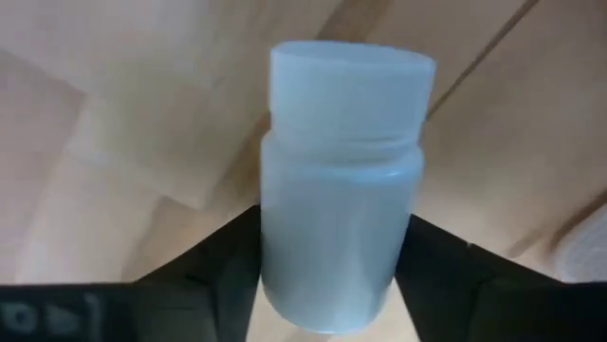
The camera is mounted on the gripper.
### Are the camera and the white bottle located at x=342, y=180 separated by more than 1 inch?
Yep

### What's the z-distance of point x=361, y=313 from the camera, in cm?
Approximately 8.8 centimeters

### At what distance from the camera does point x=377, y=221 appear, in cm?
Approximately 7.5 centimeters

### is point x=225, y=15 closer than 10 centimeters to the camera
Yep

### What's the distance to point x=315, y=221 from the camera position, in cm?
Approximately 7.4 centimeters

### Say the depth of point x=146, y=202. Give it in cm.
Approximately 9.6 centimeters

